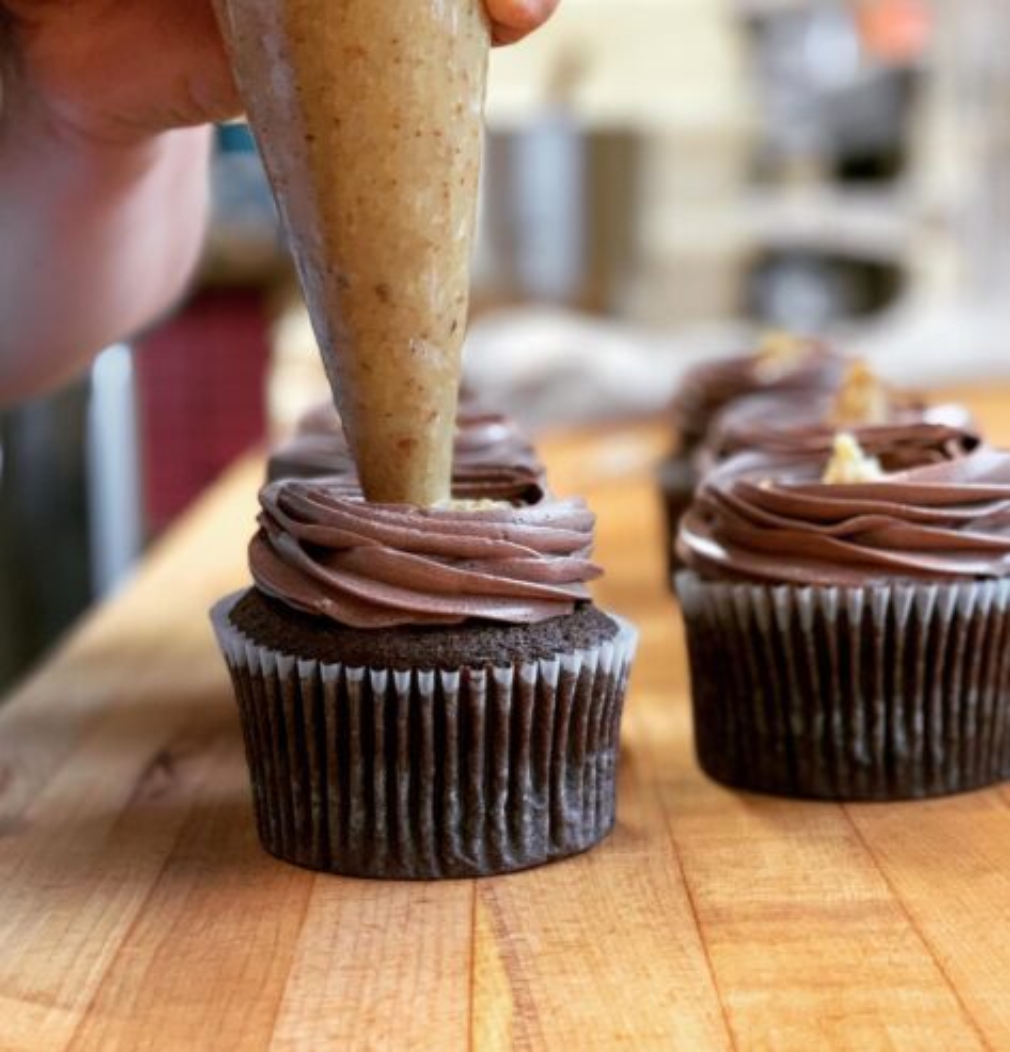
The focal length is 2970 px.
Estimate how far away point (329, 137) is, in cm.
43.0
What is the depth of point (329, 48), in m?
0.42
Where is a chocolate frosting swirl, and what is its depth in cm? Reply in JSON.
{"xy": [421, 558], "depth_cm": 44.9}
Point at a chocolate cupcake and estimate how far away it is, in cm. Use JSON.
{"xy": [425, 686], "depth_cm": 44.9}
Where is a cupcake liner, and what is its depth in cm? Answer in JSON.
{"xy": [430, 758], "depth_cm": 45.5}
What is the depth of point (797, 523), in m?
0.50
